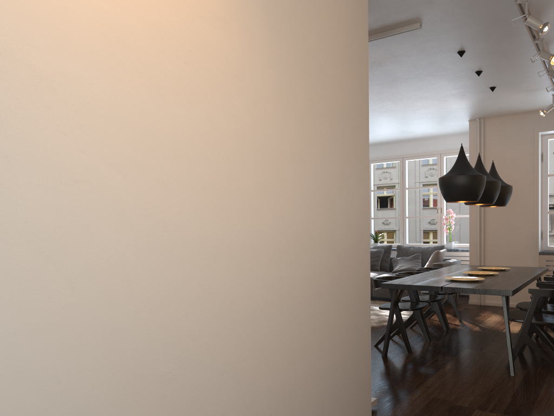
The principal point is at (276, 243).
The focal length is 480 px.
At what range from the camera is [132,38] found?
1402 mm

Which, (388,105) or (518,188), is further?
(518,188)

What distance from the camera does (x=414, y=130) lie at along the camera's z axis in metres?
7.91

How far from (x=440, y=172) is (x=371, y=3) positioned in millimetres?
5505

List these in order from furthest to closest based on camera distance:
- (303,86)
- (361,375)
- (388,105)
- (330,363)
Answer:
(388,105) → (361,375) → (330,363) → (303,86)

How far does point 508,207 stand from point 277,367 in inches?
240

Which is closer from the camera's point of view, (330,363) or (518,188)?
(330,363)

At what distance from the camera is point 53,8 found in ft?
3.95

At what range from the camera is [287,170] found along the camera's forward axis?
6.79 ft

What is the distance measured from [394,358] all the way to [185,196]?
129 inches

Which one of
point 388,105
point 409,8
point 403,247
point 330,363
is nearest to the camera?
point 330,363

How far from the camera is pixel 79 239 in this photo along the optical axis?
127 centimetres

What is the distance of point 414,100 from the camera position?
19.9 feet

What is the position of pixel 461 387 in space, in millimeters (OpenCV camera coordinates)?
(1358, 1053, 3526)

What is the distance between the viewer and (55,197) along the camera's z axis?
1.21 metres

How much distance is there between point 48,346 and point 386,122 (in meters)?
6.81

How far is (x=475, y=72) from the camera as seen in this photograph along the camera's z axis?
4.98 metres

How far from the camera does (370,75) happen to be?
5.05m

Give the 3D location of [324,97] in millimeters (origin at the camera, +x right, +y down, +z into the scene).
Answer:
(233, -712, 2332)

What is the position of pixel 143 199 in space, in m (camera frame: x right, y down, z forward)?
(-0.40, -0.13, 1.44)

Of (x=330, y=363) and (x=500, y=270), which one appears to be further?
(x=500, y=270)

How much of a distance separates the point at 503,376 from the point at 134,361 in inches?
130

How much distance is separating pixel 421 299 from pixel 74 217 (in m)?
4.47
